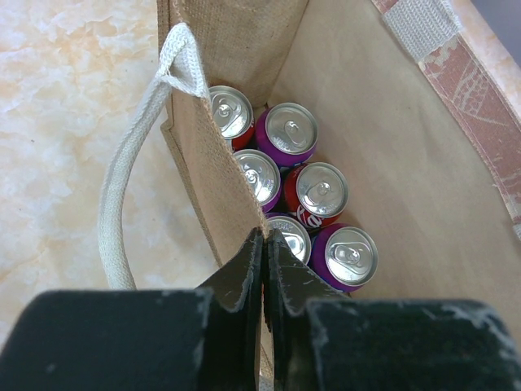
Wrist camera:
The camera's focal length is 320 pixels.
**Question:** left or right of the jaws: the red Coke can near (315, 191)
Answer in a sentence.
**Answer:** To reach the red Coke can near (315, 191), the hand has to go right.

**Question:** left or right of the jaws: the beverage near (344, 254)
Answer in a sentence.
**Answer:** To reach the beverage near (344, 254), the hand has to go right.

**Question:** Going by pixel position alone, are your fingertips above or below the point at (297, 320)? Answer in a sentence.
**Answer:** In the photo, the fingertips are above the point at (297, 320).

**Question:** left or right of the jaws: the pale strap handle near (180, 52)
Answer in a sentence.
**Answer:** To reach the pale strap handle near (180, 52), the hand has to go left.

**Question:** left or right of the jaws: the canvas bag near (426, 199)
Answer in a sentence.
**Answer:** To reach the canvas bag near (426, 199), the hand has to go right.

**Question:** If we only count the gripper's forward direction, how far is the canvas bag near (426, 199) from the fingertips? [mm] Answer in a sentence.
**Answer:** In the gripper's forward direction, the gap from the tips to the canvas bag near (426, 199) measures 79 millimetres.

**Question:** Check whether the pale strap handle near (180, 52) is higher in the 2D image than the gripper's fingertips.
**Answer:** Yes.

